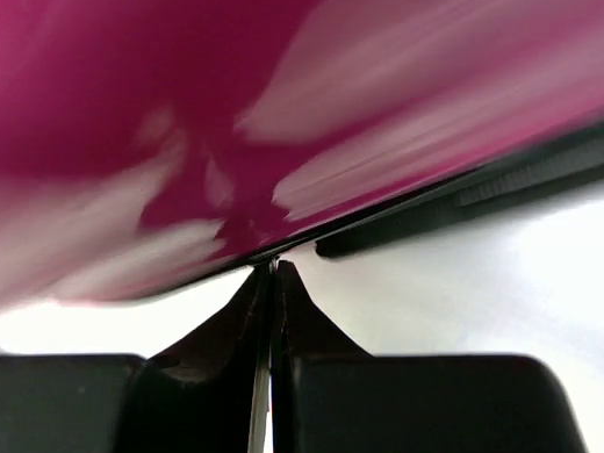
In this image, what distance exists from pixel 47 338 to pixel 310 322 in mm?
281

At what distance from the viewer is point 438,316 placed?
0.755ft

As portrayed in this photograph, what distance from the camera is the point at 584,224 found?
212 mm

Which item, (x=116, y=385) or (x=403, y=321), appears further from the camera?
(x=403, y=321)

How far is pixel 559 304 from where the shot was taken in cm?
21.4

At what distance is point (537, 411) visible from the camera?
31 mm

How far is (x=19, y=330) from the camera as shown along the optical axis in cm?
31.5

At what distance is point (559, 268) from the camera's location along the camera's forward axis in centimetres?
21.5

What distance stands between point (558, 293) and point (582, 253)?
0.83 inches

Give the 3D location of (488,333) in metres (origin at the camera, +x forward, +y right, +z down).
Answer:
(0.223, 0.089, 0.051)

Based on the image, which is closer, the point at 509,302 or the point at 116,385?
the point at 116,385

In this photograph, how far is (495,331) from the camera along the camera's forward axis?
22.2cm

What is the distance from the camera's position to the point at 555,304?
214mm

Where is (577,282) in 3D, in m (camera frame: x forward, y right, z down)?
(0.212, 0.126, 0.026)

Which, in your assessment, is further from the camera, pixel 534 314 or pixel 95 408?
pixel 534 314

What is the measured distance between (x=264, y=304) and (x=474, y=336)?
15.4 centimetres

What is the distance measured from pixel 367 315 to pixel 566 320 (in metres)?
0.09

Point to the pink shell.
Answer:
(209, 70)
